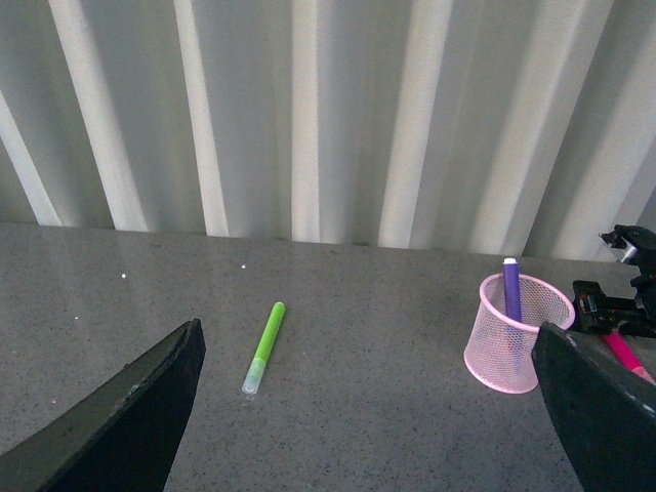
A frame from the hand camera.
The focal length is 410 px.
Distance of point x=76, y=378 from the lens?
421 mm

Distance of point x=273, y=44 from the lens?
547 mm

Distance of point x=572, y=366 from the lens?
84 mm

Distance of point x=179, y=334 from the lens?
89 mm

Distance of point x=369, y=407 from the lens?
408 mm

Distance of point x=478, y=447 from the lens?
374 mm

